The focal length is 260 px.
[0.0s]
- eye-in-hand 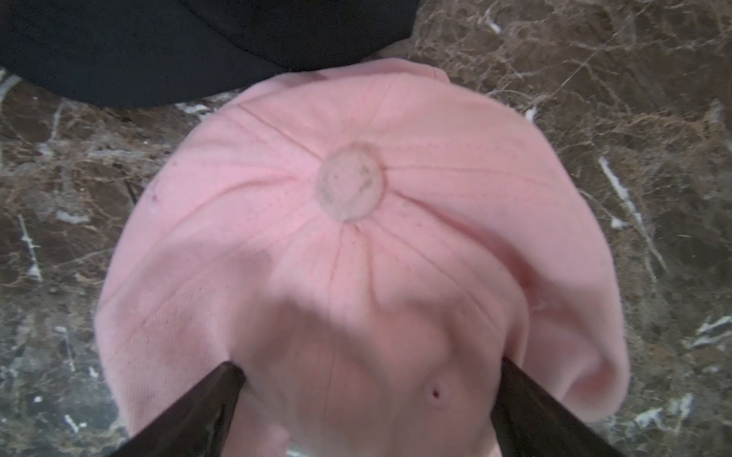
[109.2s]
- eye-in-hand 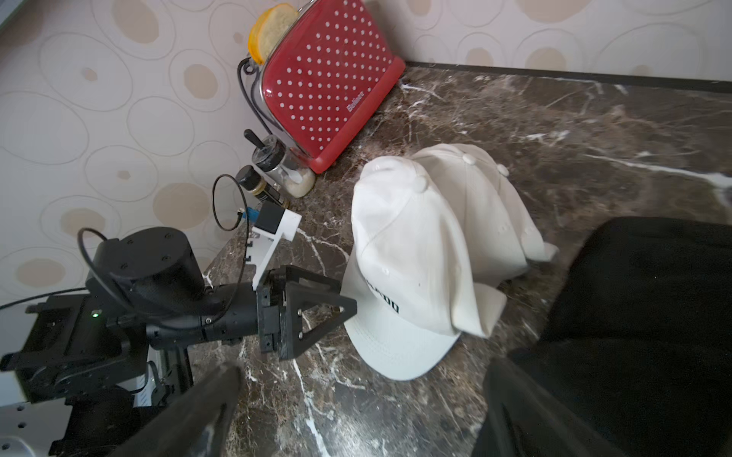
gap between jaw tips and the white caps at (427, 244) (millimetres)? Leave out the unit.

120

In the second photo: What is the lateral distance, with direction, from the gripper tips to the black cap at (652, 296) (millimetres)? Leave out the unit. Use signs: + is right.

170

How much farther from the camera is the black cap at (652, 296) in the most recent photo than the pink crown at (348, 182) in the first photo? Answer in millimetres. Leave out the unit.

69

